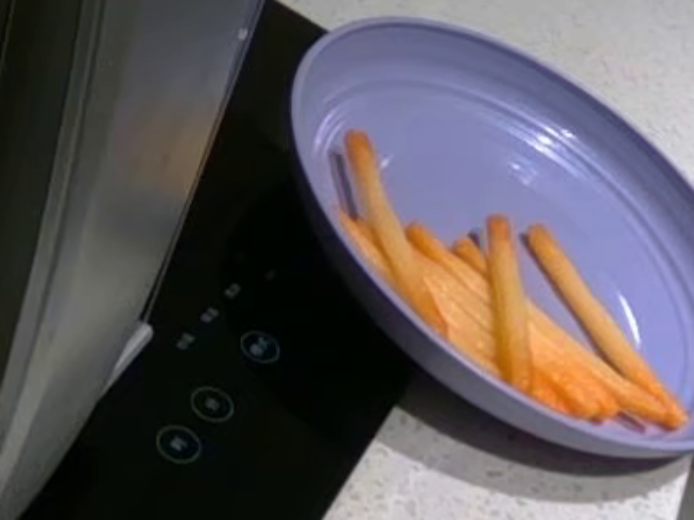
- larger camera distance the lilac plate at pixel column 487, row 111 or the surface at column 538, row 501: lilac plate at pixel column 487, row 111
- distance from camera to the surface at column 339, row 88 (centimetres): 42.8
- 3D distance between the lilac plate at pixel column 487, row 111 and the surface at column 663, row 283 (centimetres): 9.8
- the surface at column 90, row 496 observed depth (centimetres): 27.4
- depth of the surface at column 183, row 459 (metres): 0.295
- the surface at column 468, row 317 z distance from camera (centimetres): 37.1
